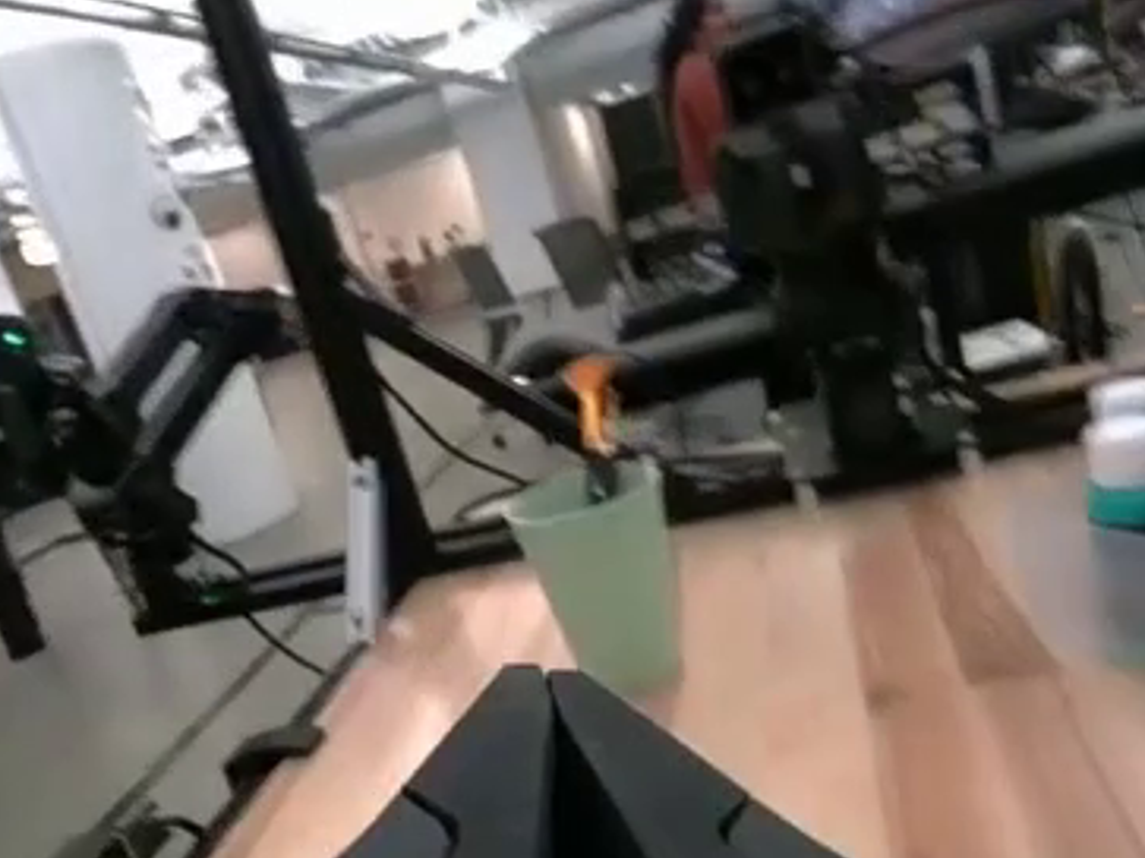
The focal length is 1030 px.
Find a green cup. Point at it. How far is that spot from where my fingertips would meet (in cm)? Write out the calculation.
Where the fingertips would meet: pixel (553, 709), depth ~ 10.9 cm
Green cup: pixel (600, 556), depth ~ 51.3 cm
Ahead = object depth - fingertip depth = 51.3 - 10.9 = 40.4 cm
Right of the fingertips ~ 6.3 cm
Down from the fingertips ~ -0.7 cm
Distance = sqrt(ahead**2 + right**2 + down**2) = sqrt(40.4**2 + 6.3**2 + (-0.7)**2) = 40.9 cm
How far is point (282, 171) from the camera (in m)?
0.753
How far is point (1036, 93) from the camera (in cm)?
117.0
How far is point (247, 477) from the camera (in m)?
4.171
